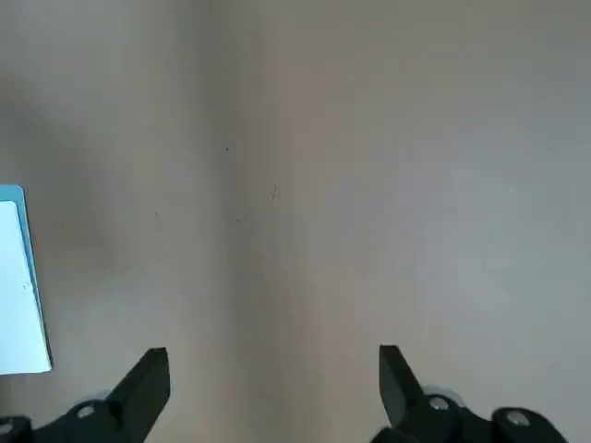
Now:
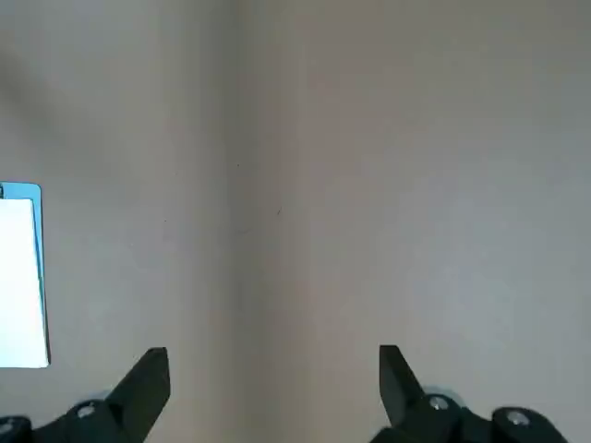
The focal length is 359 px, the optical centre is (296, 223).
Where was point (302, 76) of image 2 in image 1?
[289, 48]
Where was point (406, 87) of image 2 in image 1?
[402, 52]
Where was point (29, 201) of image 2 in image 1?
[12, 203]
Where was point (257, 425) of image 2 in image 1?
[267, 416]
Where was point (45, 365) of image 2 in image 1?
[48, 369]
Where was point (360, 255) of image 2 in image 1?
[363, 236]
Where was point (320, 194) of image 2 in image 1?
[317, 174]
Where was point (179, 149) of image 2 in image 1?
[164, 138]
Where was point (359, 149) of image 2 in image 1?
[355, 124]
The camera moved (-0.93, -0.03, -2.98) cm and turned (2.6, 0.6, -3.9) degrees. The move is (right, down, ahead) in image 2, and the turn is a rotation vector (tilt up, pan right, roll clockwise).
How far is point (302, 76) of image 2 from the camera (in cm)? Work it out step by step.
In image 1: (289, 48)
Lens distortion: small
With the camera's turn undone = (289, 48) rotated by (-2.6, -0.6, 3.9) degrees = (297, 68)
Parallax in y = 68 − 76 = -8 px, too small to triangulate
Depth ≈ 56.8 cm
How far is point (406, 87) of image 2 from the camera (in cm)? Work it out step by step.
In image 1: (402, 52)
Lens distortion: small
With the camera's turn undone = (402, 52) rotated by (-2.6, -0.6, 3.9) degrees = (406, 79)
Parallax in y = 79 − 87 = -8 px, too small to triangulate
Depth ≈ 56.5 cm
